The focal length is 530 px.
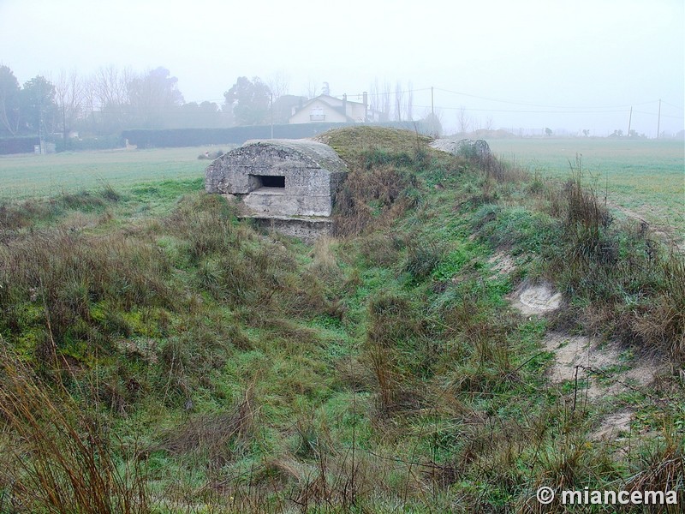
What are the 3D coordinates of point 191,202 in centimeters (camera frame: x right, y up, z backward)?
(-351, 126, -1220)

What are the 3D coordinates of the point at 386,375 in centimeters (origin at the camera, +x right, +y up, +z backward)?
(48, -129, -570)

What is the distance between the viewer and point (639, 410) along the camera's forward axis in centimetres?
400

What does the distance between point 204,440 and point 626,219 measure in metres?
7.25

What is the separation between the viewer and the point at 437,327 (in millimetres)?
6688

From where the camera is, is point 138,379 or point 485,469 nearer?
point 485,469

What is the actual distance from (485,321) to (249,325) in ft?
10.4

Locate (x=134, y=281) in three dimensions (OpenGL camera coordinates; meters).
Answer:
(-2.71, -0.32, -6.86)

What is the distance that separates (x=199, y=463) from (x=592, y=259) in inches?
194

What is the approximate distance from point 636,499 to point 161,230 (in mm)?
8717

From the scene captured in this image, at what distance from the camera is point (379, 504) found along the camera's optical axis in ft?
10.1

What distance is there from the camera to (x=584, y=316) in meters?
5.55

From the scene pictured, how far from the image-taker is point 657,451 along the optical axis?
3021mm

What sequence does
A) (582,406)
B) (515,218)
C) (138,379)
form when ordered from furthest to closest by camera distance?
(515,218) > (138,379) > (582,406)

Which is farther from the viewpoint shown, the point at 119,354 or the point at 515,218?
the point at 515,218

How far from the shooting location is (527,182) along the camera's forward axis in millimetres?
12336

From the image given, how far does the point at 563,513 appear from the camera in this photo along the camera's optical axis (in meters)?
2.87

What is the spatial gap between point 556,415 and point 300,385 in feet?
9.39

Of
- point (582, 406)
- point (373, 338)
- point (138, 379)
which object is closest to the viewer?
point (582, 406)

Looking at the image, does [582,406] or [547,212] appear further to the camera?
[547,212]

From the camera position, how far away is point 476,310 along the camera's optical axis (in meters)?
6.68

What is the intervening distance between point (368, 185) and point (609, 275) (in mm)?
7223

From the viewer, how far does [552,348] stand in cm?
544
